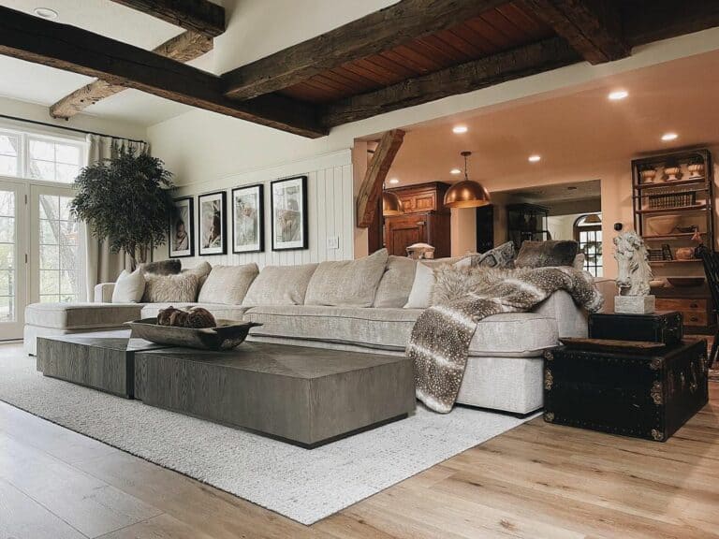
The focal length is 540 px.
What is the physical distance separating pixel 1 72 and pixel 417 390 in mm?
5696

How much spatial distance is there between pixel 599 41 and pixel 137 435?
130 inches

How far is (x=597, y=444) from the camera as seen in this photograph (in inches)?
87.4

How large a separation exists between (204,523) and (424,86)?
3909 mm

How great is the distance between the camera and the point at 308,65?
3.85 metres

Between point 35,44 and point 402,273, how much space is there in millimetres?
2847

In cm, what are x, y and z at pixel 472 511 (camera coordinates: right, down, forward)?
(33, 70, 156)

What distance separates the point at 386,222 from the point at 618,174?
386 cm

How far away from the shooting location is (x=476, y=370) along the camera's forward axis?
109 inches

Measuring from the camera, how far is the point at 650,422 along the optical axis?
2.26 meters

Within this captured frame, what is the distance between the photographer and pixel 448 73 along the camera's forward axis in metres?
4.37

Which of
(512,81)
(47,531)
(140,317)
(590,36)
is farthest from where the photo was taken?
(140,317)

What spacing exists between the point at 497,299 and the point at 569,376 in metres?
0.53

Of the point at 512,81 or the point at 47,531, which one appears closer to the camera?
the point at 47,531

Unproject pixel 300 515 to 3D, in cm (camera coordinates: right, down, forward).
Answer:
(-17, 70, 154)

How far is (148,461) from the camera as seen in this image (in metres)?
2.02

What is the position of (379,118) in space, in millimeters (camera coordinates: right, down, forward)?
(185, -1387, 4961)

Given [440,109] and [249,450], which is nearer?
[249,450]

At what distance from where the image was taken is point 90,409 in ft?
9.41

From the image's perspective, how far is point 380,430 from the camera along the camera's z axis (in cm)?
240

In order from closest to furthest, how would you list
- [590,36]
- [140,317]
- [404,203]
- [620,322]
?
[620,322] → [590,36] → [140,317] → [404,203]

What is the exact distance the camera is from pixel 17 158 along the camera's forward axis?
6.61 metres

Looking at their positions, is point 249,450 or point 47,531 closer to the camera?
point 47,531
